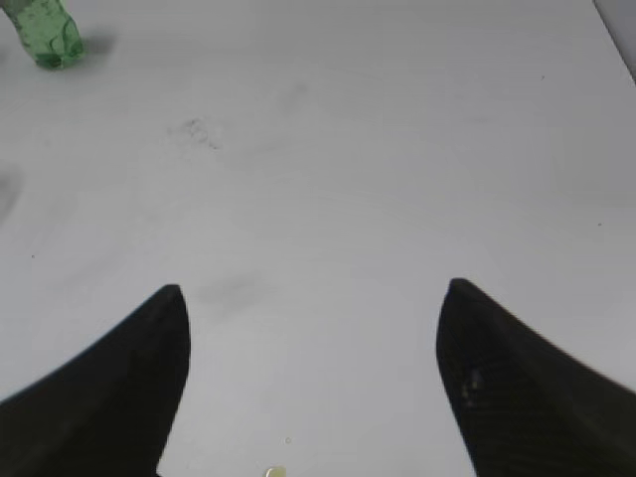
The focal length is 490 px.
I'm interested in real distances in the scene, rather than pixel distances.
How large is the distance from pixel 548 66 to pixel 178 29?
40.7 centimetres

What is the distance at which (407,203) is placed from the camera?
41.2cm

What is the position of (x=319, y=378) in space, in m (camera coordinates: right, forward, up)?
(-0.001, 0.334, -0.108)

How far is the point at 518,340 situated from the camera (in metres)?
0.09

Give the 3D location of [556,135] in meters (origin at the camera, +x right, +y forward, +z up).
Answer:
(0.212, 0.443, 0.076)

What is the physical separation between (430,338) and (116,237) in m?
0.27

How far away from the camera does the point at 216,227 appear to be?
1.345ft

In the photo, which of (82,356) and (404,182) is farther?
(404,182)

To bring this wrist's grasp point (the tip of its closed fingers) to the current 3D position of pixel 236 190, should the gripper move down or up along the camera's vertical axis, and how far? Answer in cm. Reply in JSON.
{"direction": "up", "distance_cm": 5.2}

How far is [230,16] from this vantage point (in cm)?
57.8

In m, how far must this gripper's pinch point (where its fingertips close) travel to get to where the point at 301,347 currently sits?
0.23

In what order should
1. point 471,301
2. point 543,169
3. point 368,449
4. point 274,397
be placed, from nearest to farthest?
point 471,301, point 368,449, point 274,397, point 543,169

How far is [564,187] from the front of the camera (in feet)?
1.35

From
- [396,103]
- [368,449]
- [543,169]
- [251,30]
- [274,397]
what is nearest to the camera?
[368,449]

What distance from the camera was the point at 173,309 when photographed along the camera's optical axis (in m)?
0.10

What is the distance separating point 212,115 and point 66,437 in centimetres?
45.1

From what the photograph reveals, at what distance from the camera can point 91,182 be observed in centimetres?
44.7

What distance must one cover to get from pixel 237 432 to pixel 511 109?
0.37m

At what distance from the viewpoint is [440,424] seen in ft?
1.03

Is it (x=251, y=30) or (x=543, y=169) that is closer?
(x=543, y=169)

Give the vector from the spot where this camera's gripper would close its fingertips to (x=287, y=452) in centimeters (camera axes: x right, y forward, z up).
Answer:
(-1.9, 18.9, -12.1)

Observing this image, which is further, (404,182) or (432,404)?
(404,182)

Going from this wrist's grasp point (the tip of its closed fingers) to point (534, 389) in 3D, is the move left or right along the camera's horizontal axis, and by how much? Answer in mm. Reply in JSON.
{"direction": "right", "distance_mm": 35}

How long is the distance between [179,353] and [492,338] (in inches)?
2.66

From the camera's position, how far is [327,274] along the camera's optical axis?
37.8 cm

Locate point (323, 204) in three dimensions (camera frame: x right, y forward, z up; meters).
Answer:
(0.003, 0.416, 0.014)

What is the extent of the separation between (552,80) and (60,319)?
0.49m
